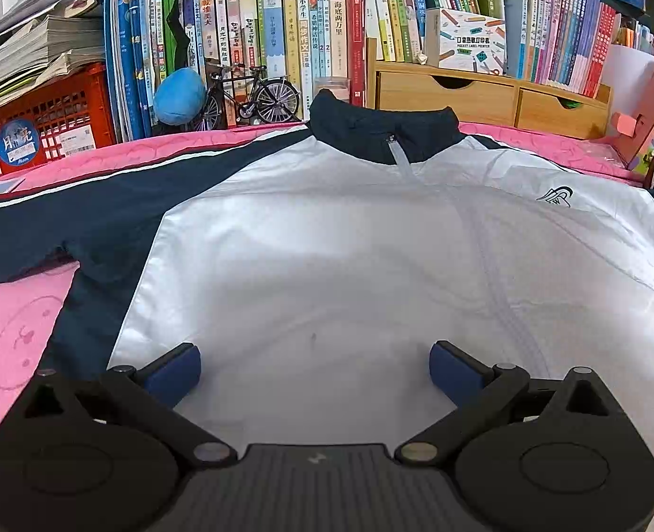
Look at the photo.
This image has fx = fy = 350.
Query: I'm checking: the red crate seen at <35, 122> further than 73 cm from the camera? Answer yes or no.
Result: No.
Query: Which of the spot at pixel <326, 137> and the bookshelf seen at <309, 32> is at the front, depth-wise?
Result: The spot at pixel <326, 137>, it seems.
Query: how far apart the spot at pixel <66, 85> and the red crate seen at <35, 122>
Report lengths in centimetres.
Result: Just about 8.6 cm.
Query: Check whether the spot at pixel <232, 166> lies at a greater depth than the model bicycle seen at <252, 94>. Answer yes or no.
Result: No.
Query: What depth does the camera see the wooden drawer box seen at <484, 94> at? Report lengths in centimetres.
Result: Close to 44.8 cm.
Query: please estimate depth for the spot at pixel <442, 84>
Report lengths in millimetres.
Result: About 440 mm from the camera.
